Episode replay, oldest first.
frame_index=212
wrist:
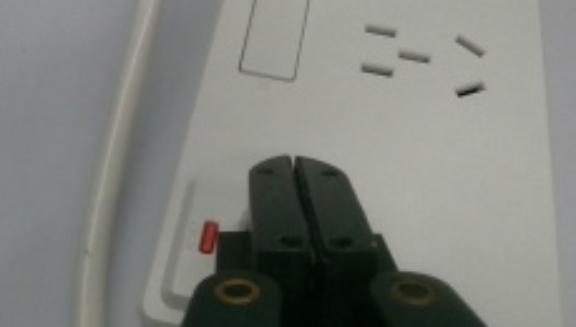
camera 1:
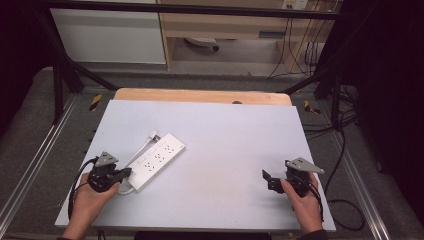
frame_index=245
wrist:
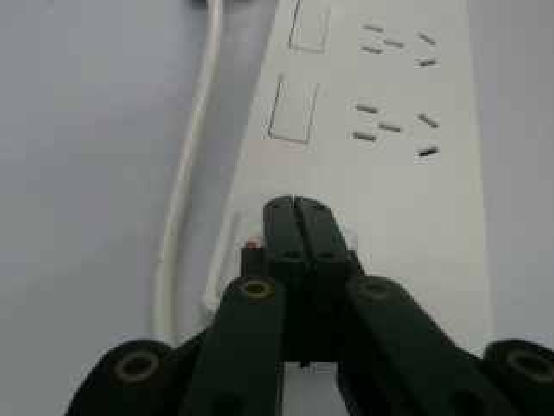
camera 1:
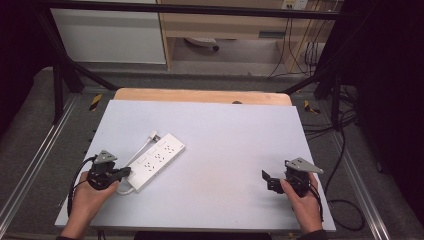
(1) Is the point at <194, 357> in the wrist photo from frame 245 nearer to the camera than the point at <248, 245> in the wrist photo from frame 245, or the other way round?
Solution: the point at <194, 357> in the wrist photo from frame 245
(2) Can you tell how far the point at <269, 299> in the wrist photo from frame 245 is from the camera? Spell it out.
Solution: three inches
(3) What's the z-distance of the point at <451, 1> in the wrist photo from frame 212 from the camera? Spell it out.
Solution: six inches
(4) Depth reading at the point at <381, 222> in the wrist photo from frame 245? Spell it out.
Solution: five inches
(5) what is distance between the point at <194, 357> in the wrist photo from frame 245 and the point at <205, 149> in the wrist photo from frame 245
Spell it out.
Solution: four inches
